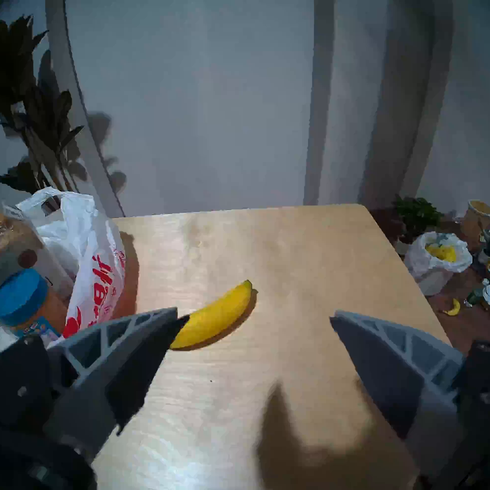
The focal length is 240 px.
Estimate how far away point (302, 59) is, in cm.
104.5
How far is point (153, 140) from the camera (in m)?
1.422
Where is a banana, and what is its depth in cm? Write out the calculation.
Position in the image: (216, 318)
Edges: (205, 306), (221, 333)
Apparent size = √((221 - 205)² + (333 - 306)²) = 31 px
Actual size ≈ 3.6 cm
Depth = focal length × actual size / apparent size = 240 × 3.6 / 31 = 27.9 cm
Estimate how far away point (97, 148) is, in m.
1.404
